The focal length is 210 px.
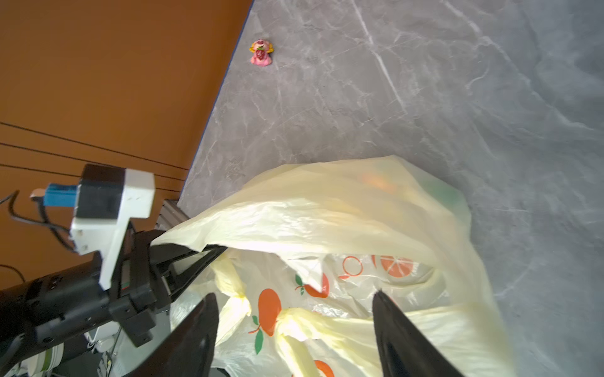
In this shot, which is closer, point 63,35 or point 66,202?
point 66,202

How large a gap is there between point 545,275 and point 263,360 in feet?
1.142

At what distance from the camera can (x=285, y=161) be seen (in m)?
0.453

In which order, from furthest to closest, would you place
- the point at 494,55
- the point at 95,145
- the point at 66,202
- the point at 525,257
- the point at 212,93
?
the point at 212,93, the point at 95,145, the point at 494,55, the point at 525,257, the point at 66,202

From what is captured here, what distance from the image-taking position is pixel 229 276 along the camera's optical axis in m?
0.232

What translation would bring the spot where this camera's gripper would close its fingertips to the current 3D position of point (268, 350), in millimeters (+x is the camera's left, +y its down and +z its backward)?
(34, 154, -181)

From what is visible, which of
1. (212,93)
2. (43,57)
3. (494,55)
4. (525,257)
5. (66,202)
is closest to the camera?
(66,202)

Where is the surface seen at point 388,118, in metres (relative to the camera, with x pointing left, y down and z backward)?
(-0.158, -0.102, -0.359)

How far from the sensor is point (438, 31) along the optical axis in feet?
1.120

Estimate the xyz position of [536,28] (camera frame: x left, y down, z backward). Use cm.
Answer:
(-32.1, -19.2, -28.2)

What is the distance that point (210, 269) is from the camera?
0.251 m

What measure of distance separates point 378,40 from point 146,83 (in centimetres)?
53.5

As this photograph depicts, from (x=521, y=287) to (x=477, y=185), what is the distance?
121 mm

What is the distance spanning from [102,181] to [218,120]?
1.521 feet

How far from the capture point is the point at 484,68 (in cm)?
30.3

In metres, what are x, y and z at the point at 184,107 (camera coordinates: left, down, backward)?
(0.312, -0.199, -0.598)

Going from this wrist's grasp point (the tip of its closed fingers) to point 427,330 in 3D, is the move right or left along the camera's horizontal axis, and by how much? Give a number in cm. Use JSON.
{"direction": "right", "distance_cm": 11.5}

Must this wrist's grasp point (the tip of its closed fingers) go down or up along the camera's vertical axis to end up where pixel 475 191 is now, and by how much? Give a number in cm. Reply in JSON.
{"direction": "up", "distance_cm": 4.0}

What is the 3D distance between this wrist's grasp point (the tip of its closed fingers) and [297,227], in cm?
7.9

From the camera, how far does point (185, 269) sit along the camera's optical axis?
234 mm

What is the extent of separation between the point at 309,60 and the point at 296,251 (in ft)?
1.386

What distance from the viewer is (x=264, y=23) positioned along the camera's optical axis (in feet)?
1.835

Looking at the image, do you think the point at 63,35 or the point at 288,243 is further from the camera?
the point at 63,35

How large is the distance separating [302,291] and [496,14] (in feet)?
1.619

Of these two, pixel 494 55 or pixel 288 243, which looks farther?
pixel 494 55

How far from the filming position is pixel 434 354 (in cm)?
6.1

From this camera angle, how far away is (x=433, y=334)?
181 millimetres
